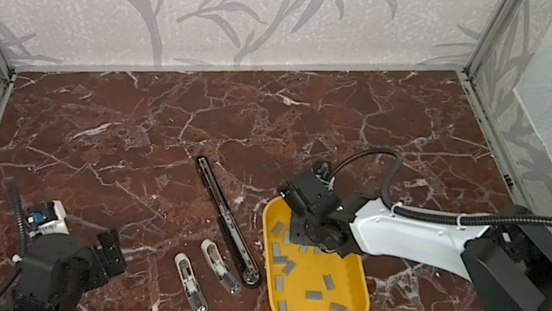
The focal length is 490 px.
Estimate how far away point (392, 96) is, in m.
1.19
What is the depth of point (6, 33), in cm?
117.8
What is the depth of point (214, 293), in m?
0.88
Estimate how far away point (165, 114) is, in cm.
115.2
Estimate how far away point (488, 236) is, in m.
0.52
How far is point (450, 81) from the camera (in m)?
1.23
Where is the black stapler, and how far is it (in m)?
(235, 241), 0.917 m
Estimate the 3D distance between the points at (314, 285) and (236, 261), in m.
0.15
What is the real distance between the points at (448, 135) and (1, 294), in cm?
96.0
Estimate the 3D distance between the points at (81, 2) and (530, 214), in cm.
95.8
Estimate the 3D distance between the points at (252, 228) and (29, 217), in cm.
45.0
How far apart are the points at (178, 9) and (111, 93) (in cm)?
26.0
